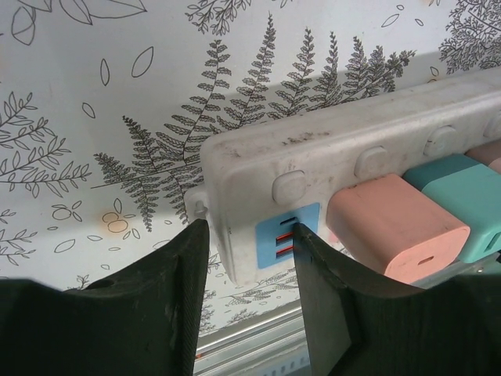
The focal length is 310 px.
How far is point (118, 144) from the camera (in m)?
0.123
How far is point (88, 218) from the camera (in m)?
0.137
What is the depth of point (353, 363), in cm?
6.8
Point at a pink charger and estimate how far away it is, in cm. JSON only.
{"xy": [401, 234], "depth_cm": 12.0}
